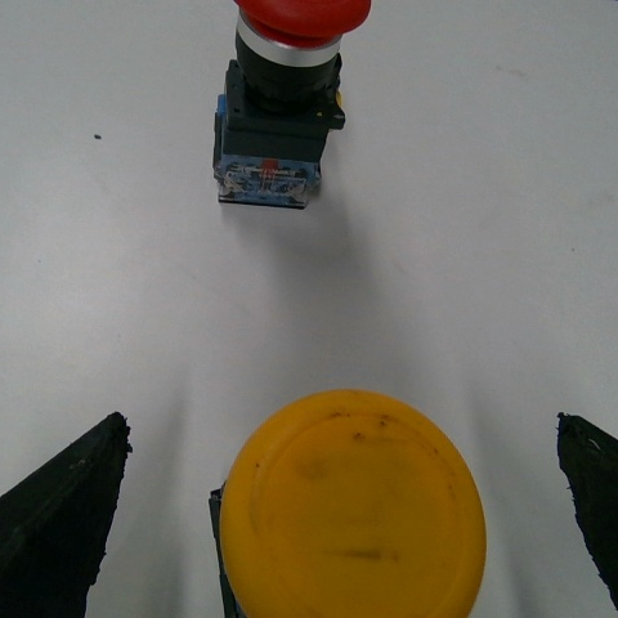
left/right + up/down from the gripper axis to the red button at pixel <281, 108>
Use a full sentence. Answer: To center the red button at pixel <281, 108> on the tool axis, the gripper moves 1.1 centimeters left and 4.8 centimeters up.
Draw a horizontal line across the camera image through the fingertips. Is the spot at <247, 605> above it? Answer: No.
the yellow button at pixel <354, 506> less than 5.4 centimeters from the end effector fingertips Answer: yes
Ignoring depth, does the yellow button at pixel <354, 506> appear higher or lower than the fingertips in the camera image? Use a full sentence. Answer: The yellow button at pixel <354, 506> is lower in the camera image.
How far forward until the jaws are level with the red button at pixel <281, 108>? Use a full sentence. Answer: The forward distance from the fingertips along the tool axis to the red button at pixel <281, 108> is 8.2 centimeters.
